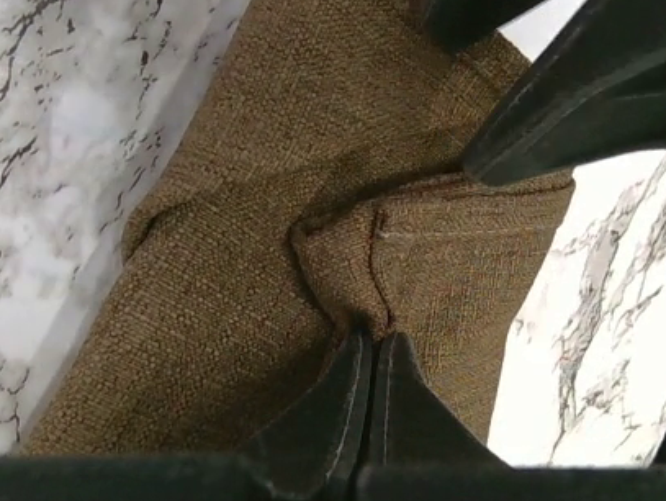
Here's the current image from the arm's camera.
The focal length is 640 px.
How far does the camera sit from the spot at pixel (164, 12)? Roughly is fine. 127 mm
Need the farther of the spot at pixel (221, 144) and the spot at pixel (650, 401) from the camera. The spot at pixel (650, 401)
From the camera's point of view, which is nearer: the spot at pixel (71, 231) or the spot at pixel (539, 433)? The spot at pixel (71, 231)
